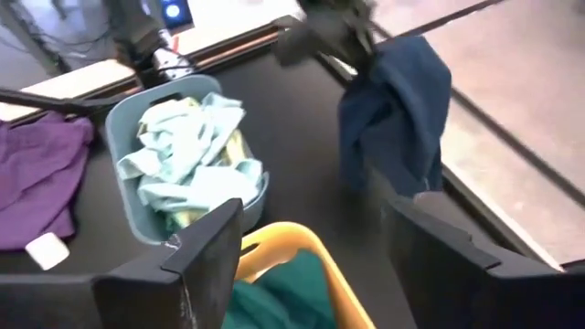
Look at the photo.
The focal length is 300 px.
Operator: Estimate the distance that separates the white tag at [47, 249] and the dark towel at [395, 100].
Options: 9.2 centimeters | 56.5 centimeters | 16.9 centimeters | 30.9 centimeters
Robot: 56.5 centimeters
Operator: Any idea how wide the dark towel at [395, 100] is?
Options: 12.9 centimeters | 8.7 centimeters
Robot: 12.9 centimeters
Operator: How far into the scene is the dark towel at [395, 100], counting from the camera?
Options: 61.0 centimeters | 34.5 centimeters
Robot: 34.5 centimeters
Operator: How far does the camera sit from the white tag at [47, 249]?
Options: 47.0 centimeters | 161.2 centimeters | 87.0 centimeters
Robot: 47.0 centimeters
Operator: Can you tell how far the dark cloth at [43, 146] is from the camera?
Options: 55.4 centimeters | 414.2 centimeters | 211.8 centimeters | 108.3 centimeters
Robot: 55.4 centimeters
